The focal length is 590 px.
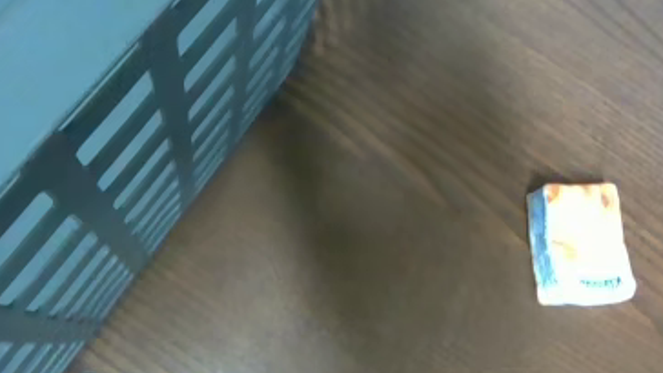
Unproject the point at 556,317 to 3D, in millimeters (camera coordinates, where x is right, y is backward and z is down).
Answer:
(144, -364, 84)

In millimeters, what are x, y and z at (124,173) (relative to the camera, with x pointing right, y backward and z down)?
(-60, -182, -4)

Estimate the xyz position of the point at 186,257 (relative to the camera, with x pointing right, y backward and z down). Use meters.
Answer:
(-0.083, -0.353, 0.042)

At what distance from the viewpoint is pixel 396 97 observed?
40.0 centimetres

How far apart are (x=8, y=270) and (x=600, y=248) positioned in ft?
1.041

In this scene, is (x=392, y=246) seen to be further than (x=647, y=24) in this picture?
No

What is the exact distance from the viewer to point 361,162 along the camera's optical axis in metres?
0.383

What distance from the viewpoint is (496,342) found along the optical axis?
355 mm

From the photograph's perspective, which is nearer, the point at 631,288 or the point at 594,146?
the point at 631,288

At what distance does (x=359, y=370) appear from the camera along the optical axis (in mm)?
343

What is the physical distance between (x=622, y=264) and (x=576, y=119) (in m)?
0.115

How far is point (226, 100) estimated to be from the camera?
0.246 metres

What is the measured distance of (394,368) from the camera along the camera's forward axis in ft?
1.131

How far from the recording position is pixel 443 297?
361 mm

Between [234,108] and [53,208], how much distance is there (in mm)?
125

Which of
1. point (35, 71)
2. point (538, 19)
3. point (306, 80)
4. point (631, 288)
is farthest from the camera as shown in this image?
point (538, 19)

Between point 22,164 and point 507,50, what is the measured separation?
0.367 m

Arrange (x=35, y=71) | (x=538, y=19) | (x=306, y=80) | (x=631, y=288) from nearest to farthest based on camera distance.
(x=35, y=71)
(x=631, y=288)
(x=306, y=80)
(x=538, y=19)

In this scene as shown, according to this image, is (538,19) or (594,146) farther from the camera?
(538,19)

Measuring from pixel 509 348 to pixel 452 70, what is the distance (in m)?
0.193

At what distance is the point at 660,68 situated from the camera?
433mm

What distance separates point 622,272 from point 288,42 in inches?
9.46

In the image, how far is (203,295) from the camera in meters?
0.347
